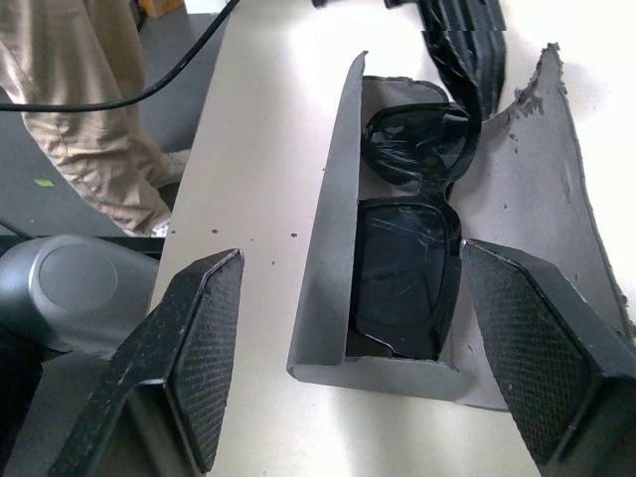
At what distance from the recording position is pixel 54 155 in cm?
81.0

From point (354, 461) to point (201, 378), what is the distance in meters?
0.09

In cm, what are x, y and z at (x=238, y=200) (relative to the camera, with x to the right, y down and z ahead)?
(-3.7, -2.0, 19.2)

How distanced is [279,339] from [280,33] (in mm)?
219

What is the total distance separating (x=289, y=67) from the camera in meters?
0.25

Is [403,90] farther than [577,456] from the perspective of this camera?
Yes

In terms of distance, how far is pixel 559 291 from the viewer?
0.07 m

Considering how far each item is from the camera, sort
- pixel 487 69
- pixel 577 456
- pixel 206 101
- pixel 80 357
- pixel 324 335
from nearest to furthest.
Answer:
pixel 577 456, pixel 324 335, pixel 487 69, pixel 206 101, pixel 80 357

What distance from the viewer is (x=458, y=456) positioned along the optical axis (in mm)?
129

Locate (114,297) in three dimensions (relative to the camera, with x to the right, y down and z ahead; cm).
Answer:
(-16.2, 4.6, 31.9)

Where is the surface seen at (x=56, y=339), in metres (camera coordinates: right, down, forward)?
(-0.193, 0.073, 0.291)

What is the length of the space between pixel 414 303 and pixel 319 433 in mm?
55

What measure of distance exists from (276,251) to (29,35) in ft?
2.27

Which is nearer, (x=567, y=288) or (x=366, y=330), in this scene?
(x=567, y=288)

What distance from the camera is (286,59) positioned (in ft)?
0.84

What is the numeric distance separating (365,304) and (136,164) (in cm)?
105.5

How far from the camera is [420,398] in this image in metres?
0.14

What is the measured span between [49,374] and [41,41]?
591mm

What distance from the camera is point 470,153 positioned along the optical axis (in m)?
0.17

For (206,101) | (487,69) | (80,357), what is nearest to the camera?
(487,69)

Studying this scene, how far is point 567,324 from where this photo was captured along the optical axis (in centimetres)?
6.2

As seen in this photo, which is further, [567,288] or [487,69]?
[487,69]

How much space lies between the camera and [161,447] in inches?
2.39
